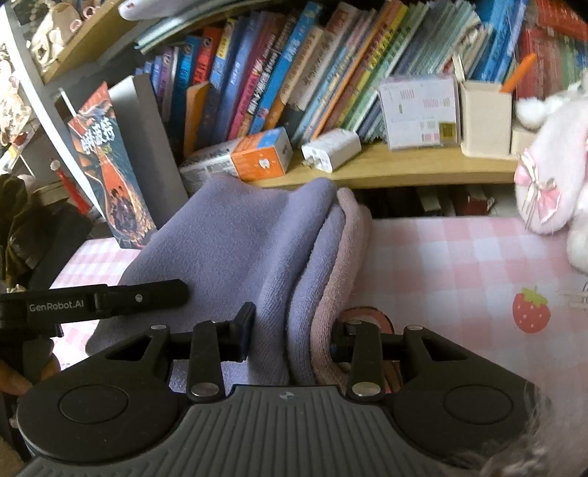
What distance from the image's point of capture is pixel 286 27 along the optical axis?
21.7cm

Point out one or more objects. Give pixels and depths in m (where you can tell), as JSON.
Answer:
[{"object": "sheet", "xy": [459, 264], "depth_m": 0.194}, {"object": "plush toy", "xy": [551, 176]}, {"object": "shelf", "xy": [404, 169], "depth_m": 0.246}, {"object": "pink cloth", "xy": [349, 235]}]

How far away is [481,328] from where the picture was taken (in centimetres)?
15.1

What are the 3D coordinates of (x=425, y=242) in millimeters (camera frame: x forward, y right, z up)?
(222, 126, 2)

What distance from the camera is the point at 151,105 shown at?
0.278m

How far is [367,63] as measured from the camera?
232mm

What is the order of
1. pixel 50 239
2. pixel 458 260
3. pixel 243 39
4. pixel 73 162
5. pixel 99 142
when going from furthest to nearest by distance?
pixel 50 239, pixel 73 162, pixel 99 142, pixel 243 39, pixel 458 260

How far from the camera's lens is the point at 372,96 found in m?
0.253

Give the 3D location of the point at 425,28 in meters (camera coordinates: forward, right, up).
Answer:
(0.182, 0.140, 0.216)

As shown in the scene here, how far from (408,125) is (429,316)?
0.190 metres

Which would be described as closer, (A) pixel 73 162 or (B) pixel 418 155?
(B) pixel 418 155

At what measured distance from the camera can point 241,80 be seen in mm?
278

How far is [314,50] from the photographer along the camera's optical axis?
0.237m

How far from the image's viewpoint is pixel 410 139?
254 millimetres

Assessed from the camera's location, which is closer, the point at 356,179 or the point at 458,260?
the point at 458,260

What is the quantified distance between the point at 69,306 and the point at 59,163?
0.502 metres

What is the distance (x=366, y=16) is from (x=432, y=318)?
0.288 meters

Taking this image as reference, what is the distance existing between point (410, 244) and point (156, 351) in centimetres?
21.9
